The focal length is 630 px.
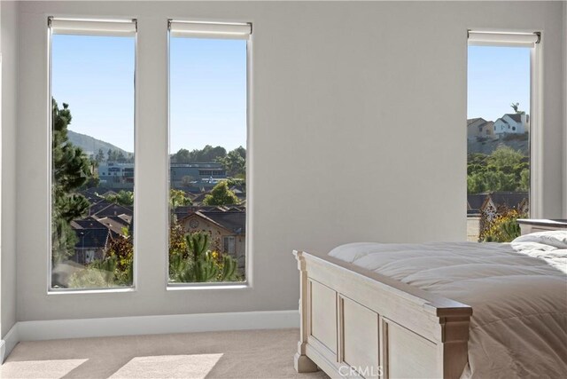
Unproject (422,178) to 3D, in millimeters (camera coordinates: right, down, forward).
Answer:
(1142, -88, 5176)

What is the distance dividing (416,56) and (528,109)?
115 centimetres

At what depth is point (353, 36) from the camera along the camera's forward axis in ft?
16.7

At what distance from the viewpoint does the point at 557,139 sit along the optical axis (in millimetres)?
5371

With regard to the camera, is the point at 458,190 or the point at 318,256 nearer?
the point at 318,256

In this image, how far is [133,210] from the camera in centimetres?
491

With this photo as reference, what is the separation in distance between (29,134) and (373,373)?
3.28m

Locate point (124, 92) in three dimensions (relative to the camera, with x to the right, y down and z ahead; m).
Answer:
(-1.25, -0.76, 4.94)

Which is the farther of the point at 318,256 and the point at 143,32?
the point at 143,32

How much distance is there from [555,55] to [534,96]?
377mm

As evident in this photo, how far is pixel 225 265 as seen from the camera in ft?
16.6

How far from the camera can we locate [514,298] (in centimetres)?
206

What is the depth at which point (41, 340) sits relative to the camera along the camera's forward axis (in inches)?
181

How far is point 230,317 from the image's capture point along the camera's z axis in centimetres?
491

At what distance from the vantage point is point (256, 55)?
497 centimetres

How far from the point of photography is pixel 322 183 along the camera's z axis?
199 inches

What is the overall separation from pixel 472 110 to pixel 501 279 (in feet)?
11.1

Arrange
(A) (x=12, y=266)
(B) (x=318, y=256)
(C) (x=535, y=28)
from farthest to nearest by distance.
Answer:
(C) (x=535, y=28) > (A) (x=12, y=266) > (B) (x=318, y=256)

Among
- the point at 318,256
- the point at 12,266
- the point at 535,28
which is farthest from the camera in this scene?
the point at 535,28

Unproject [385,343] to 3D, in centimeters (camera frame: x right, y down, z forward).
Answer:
(40, 60, 245)

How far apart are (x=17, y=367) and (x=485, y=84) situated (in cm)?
421

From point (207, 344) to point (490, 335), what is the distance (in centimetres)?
283

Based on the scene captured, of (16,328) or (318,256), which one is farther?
(16,328)
